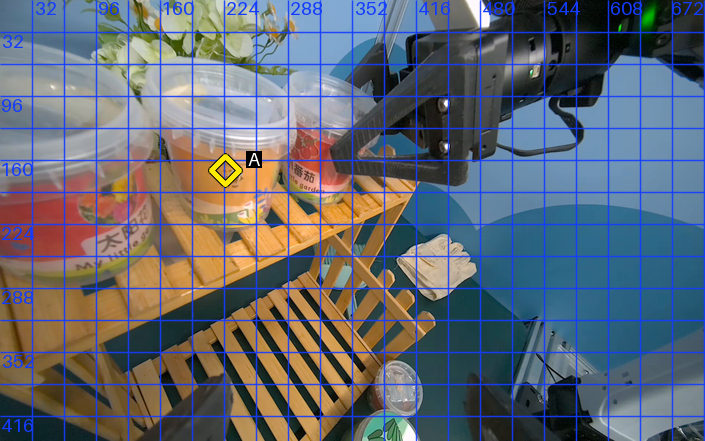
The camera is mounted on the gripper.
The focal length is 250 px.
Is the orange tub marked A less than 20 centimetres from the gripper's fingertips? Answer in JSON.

{"answer": true}

